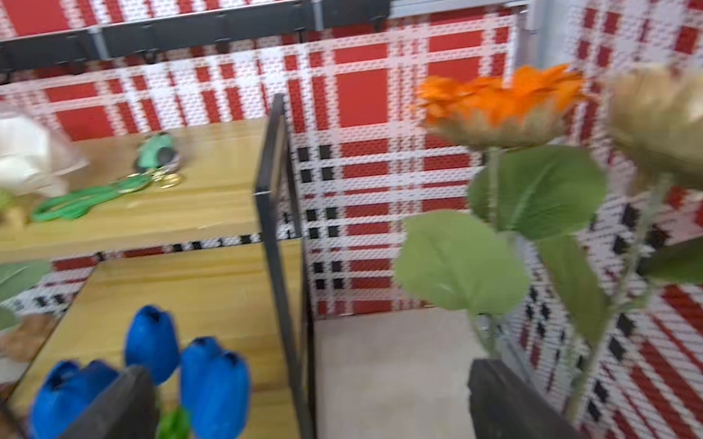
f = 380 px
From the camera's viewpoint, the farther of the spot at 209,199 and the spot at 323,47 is the spot at 323,47.
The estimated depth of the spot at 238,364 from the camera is 21.8 cm.
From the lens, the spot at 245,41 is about 42.7 cm away.
